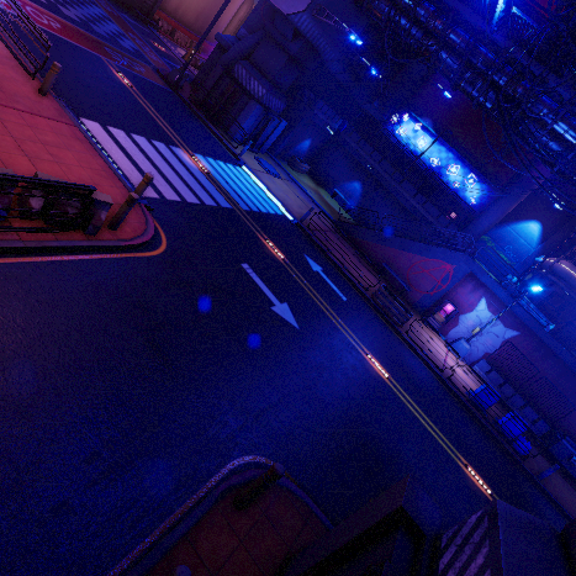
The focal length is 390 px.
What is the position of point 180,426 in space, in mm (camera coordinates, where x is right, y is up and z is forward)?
(-1890, -2432, 7342)

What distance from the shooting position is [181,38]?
37.8 meters

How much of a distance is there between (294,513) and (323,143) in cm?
3011

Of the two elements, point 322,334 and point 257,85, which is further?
point 257,85

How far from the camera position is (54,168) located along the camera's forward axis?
32.3 ft

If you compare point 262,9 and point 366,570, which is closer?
point 366,570

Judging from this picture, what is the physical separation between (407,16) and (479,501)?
21.7 m

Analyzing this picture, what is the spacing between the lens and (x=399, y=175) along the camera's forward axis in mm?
30672

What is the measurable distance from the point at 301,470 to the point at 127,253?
20.9 ft

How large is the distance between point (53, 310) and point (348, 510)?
709 centimetres

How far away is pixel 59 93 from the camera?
13348 mm

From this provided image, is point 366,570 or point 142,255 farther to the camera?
point 142,255

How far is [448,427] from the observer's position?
15.5m

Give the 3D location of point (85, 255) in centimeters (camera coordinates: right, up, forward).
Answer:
(-434, 73, 875)

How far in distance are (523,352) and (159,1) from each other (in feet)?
133

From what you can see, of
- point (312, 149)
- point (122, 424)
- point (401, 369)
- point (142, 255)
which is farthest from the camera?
point (312, 149)

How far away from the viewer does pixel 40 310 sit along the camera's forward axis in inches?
279

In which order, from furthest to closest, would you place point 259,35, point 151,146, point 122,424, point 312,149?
point 312,149
point 259,35
point 151,146
point 122,424

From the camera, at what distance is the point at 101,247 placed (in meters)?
9.07

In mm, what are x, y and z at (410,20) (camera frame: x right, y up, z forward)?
(6253, 13704, 18969)

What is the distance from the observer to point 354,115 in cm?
3686

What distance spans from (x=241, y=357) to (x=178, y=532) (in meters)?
4.41

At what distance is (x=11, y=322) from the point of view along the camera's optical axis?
6586mm
